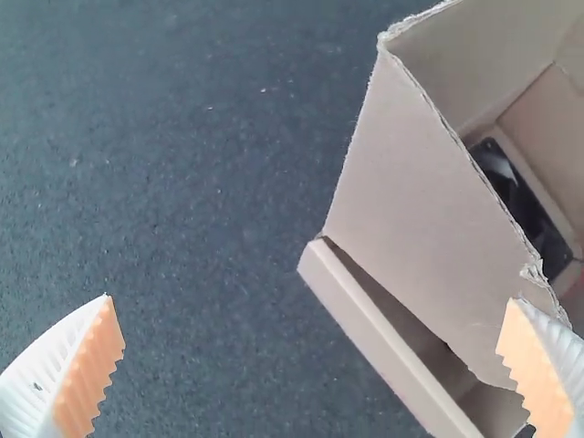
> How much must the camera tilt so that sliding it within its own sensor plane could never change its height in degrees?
Roughly 15°
